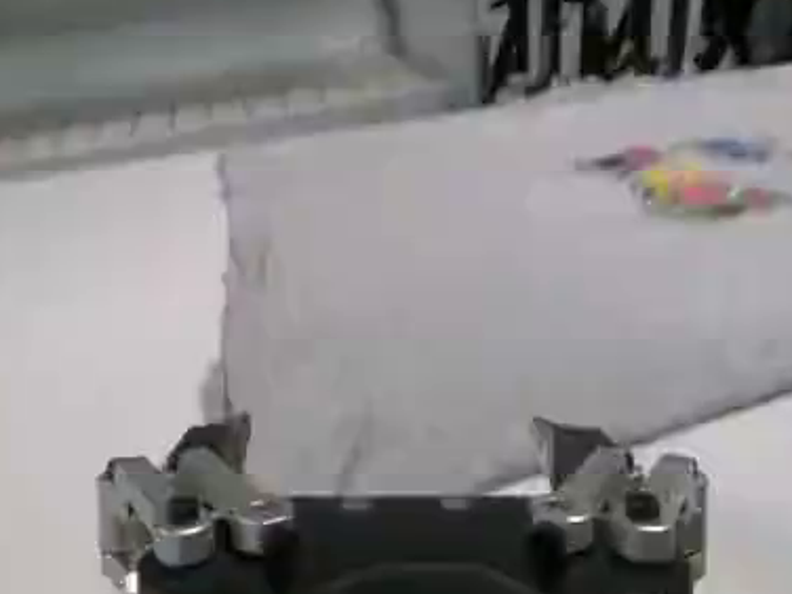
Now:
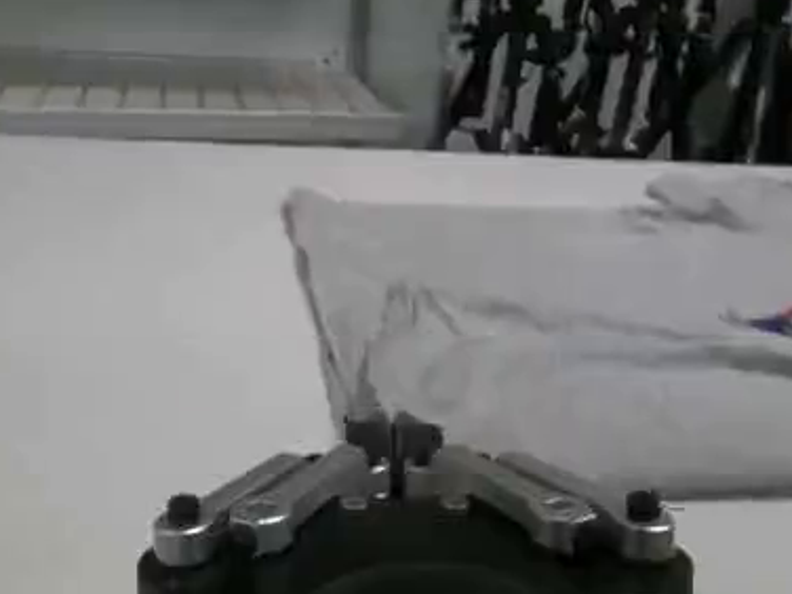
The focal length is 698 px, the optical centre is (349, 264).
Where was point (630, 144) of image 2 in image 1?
[689, 67]
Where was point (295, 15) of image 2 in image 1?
[323, 9]
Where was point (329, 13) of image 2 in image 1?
[356, 0]
